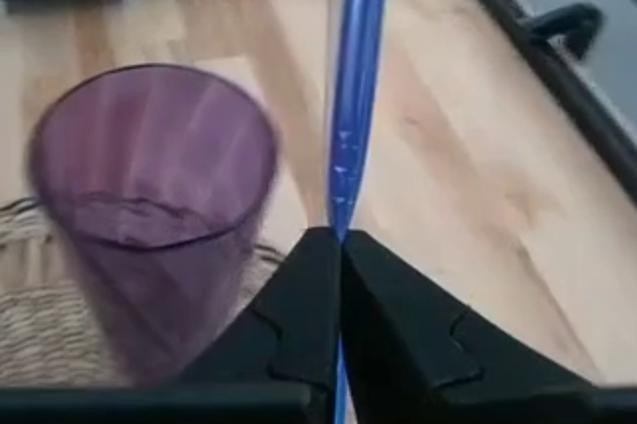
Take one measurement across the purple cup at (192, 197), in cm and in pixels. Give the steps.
True span ≈ 7.7 cm
Opposite edges: (74, 255), (277, 157)
Apparent span = √((277 − 74)² + (255 − 157)²) = 225 px
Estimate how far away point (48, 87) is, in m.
0.465
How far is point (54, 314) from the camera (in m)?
0.346
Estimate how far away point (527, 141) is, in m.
0.464
